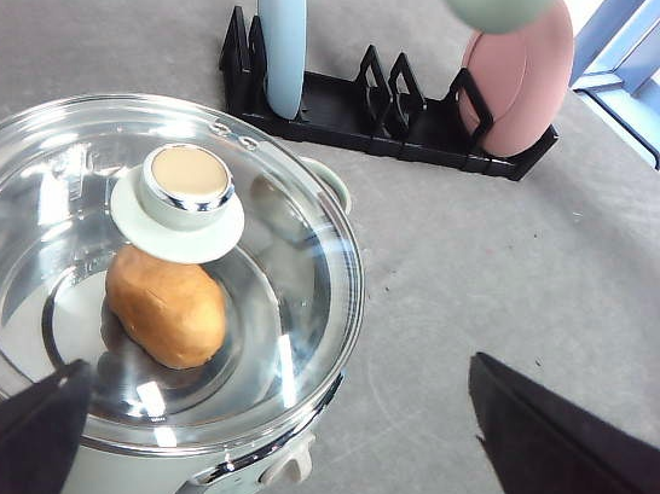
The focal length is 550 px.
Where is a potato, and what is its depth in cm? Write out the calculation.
Location: (167, 304)
Opposite edges: (107, 294), (225, 328)
Span in the image = √((225 - 107)² + (328 - 294)²) = 123 px
Actual span ≈ 8.0 cm
Distance = focal length · actual span / span in the image = 550 · 8.0 / 123 = 35.8 cm
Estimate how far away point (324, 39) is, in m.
0.808
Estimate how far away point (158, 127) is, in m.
0.382
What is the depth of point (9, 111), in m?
0.524
